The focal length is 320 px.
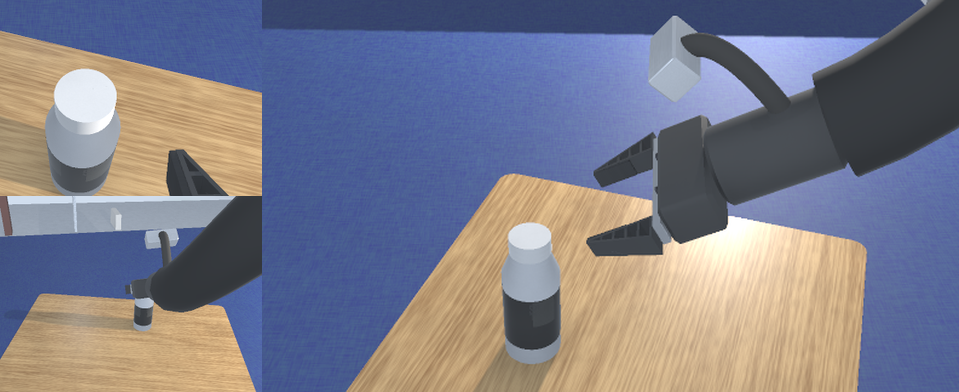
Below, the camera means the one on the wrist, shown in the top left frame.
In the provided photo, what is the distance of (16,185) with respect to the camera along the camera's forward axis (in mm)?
227

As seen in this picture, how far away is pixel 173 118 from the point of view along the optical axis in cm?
27.6

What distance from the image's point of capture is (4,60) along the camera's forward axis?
0.278 m

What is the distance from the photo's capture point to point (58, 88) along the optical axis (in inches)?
5.97

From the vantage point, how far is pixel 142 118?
27.1 centimetres
